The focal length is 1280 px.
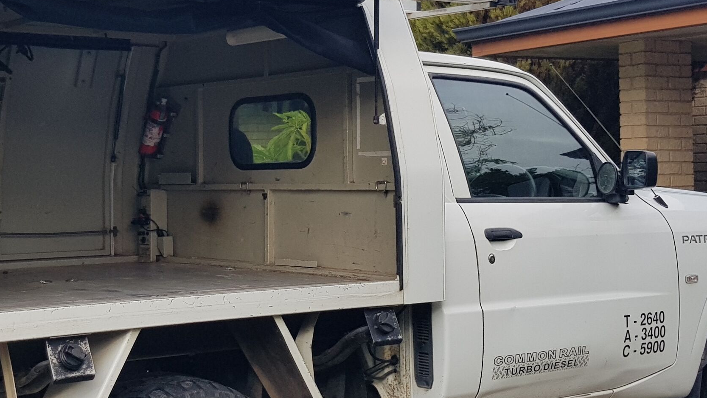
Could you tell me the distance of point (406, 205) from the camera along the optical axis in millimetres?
4909

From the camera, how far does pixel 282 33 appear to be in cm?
506

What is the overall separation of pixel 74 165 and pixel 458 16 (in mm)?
8297

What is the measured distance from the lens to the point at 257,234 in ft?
20.3

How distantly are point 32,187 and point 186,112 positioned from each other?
92cm

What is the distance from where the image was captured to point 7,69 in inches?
232

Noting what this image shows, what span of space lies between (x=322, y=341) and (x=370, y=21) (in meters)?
1.31

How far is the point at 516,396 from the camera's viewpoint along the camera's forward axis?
17.6 ft

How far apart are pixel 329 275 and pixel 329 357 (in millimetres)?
681

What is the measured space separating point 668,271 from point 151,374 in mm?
2594

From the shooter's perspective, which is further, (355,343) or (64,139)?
(64,139)

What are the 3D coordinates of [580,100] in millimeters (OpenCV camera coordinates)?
(2147, -937, 12509)

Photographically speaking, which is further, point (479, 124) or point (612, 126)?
point (612, 126)

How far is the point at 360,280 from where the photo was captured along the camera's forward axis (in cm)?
509

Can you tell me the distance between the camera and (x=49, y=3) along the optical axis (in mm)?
4597

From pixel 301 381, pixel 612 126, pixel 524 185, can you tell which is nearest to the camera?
pixel 301 381

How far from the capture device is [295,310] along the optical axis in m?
4.61

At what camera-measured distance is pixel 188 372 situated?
196 inches

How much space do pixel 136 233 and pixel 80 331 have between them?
8.76ft

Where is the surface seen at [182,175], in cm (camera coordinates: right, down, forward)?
(-89, -12, 659)

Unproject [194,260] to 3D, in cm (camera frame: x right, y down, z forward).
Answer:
(-81, 31, 648)

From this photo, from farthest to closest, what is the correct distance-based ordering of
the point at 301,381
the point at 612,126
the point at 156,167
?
1. the point at 612,126
2. the point at 156,167
3. the point at 301,381

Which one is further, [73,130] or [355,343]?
[73,130]
